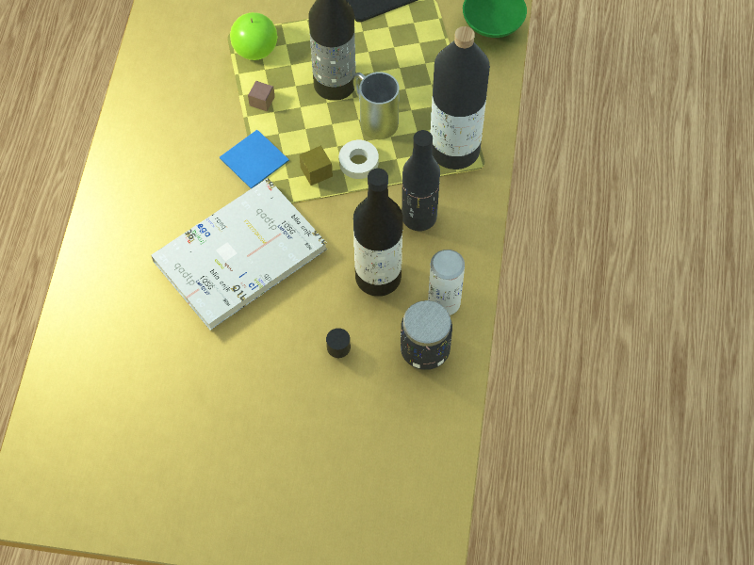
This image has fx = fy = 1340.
Seen from the camera, the cap @ <338, 343> lies at a depth of 6.9 feet.
Relative to the camera, the cube @ <261, 95> sits at a depth of 7.7 feet.
The bowl @ <495, 16> lies at roughly 8.1 feet from the camera.
In this image, the depth of the block @ <316, 165> is roughly 7.4 feet.
Seen from the camera, point <365, 267> lies at a depth of 6.9 feet.
The photo places point <329, 338> at a depth of 7.0 feet.
The vector from the bowl @ <495, 16> to the block @ <316, 165> has a length of 1.6 feet.
